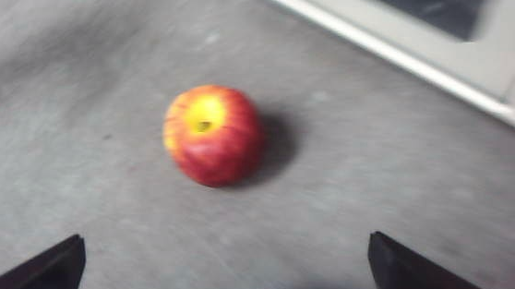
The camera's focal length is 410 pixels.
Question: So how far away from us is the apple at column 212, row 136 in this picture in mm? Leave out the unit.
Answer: 278

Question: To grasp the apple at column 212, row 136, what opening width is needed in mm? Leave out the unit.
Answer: 68

